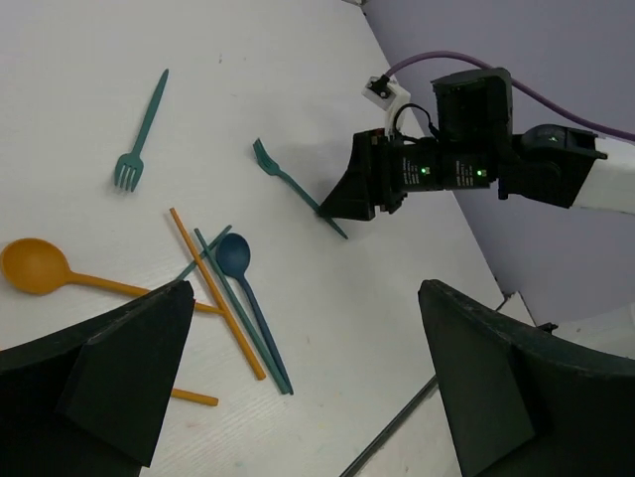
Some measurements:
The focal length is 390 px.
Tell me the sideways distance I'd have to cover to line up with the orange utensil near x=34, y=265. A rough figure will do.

left: 203 mm

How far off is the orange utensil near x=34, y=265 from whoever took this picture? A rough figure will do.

approximately 280 mm

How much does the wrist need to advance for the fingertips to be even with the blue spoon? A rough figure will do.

approximately 163 mm

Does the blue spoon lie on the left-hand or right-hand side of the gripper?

left

